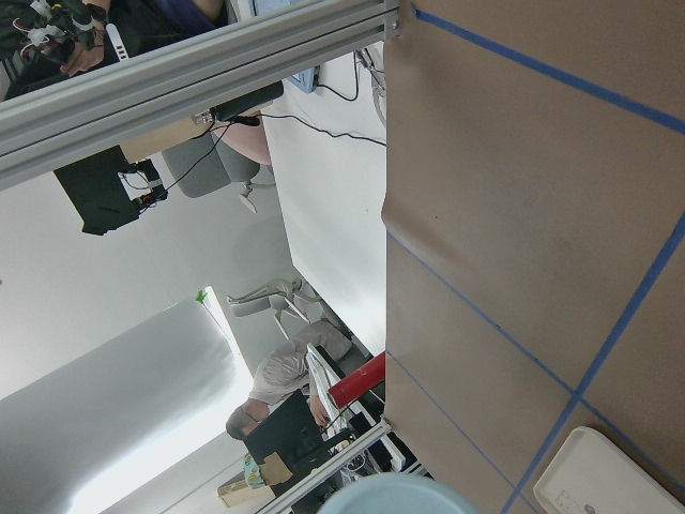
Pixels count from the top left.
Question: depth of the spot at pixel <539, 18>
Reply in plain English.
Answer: In camera coordinates, the spot at pixel <539, 18> has a depth of 442 millimeters.

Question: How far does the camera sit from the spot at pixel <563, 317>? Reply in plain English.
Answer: The distance between the lens and the spot at pixel <563, 317> is 607 millimeters.

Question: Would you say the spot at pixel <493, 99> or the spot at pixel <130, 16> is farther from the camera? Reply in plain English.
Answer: Of the spot at pixel <493, 99> and the spot at pixel <130, 16>, the one sitting further away is the spot at pixel <130, 16>.

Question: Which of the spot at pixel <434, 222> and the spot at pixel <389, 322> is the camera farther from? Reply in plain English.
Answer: Depth comparison of the spot at pixel <434, 222> and the spot at pixel <389, 322>: the farther is the spot at pixel <389, 322>.

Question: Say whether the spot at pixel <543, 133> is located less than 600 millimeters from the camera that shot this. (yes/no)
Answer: yes

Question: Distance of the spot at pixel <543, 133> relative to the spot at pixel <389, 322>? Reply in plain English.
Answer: The estimated distance from the spot at pixel <543, 133> to the spot at pixel <389, 322> is 655 millimeters.

